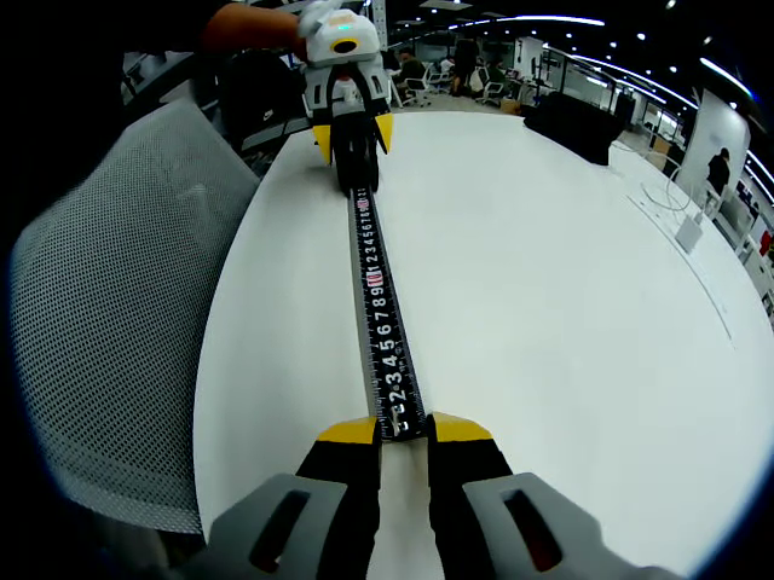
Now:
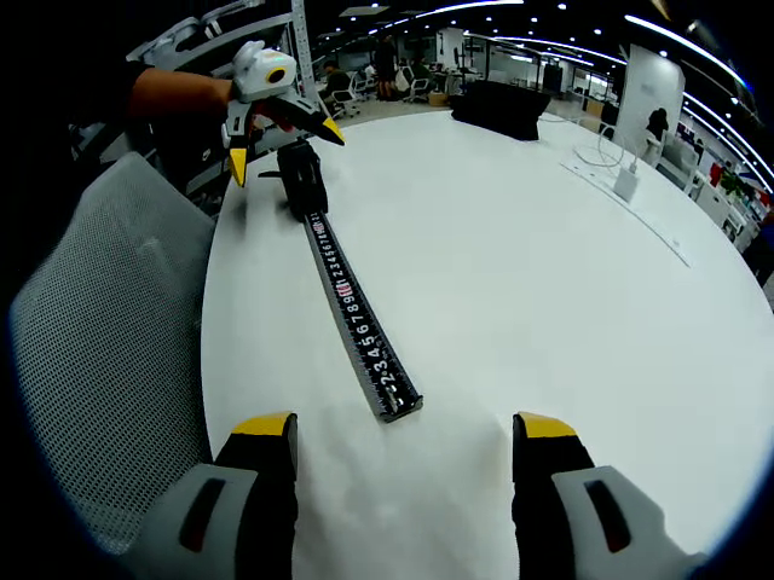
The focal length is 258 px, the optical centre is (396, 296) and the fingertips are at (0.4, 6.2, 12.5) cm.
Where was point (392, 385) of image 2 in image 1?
[401, 405]
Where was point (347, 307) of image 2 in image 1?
[373, 300]
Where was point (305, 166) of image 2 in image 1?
[359, 137]
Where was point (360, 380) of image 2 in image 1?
[367, 385]
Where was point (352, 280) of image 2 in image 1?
[385, 269]
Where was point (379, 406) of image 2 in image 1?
[379, 425]
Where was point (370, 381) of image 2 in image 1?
[377, 393]
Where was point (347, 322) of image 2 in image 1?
[369, 318]
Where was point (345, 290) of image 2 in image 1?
[375, 279]
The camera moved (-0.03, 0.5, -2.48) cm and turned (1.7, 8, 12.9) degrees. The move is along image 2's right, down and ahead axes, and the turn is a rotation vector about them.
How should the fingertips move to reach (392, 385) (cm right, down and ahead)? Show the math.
In image 1: (401, 405)
Lens distortion: small
Without the rotation = (401, 405) rotated by (-1.7, -8, -12.9) degrees = (390, 414)
Disparity in y = 414 - 385 = 29 px
Pixels from centre = 414 - 296 = 118 px
Depth = (focal length · move down - pixels from centre · move ahead) / disparity = (258 · 0.5 - 118 · (-2.48)) / 29 = (129 - (-292.64)) / 29 = 421.64 / 29 = 14.5 cm
Right of the camera ≈ -0.3 cm
Down from the camera ≈ 5.3 cm
From the fingertips = (right, down, depth) - fingertips = (-0.3, 5.3, 14.5) - (0.4, 6.2, 12.5) = (-0.7, -0.9, 2.0) cm
Between the fingers? no
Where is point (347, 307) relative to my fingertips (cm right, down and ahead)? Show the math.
In image 1: (373, 300)
Lens distortion: small
Without the rotation = (373, 300) rotated by (-1.7, -8, -12.9) degrees = (339, 317)
Disparity in y = 317 - 307 = 10 px
Pixels from centre = 317 - 296 = 21 px
Depth = (focal length · move down - pixels from centre · move ahead) / disparity = (258 · 0.5 - 21 · (-2.48)) / 10 = (129 - (-52.08)) / 10 = 181.08 / 10 = 18.1 cm
Right of the camera = (x - centre x) · depth / focal length = (347 - 396) · 18.1 / 258 = -3.4 cm
Down from the camera = (y - centre y) · depth / focal length = (307 - 296) · 18.1 / 258 = 0.8 cm
From the fingertips = (right, down, depth) - fingertips = (-3.4, 0.8, 18.1) - (0.4, 6.2, 12.5) = (-3.8, -5.4, 5.6) cm
Between the fingers? no
